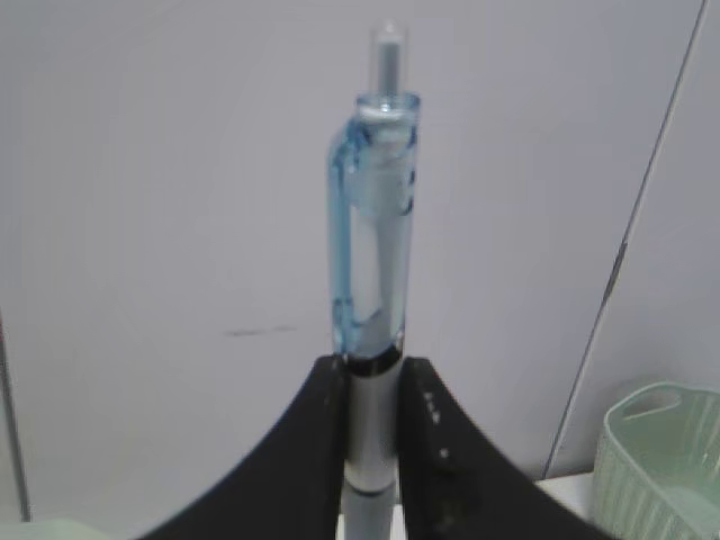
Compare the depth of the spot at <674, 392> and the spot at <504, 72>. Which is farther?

The spot at <674, 392>.

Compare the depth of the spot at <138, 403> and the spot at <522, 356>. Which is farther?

The spot at <522, 356>.

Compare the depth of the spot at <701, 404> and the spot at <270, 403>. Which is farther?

The spot at <701, 404>.

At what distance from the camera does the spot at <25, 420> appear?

Approx. 33.4 centimetres.

